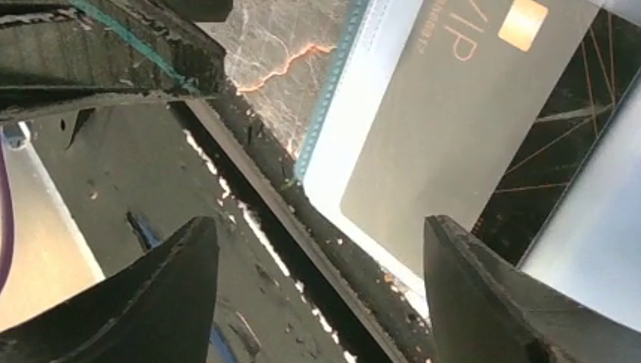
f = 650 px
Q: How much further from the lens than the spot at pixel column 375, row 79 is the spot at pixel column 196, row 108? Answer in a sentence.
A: The spot at pixel column 196, row 108 is 90 mm farther back.
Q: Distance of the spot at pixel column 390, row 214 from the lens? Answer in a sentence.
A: I'd say 187 mm.
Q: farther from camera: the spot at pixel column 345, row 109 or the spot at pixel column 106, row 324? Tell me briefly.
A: Looks like the spot at pixel column 345, row 109.
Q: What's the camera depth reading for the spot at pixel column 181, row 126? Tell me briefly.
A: 278 mm, roughly.
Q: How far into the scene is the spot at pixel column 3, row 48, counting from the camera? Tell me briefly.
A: 137 mm.
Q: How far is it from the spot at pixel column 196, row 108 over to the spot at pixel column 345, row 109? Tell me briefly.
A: About 98 mm apart.
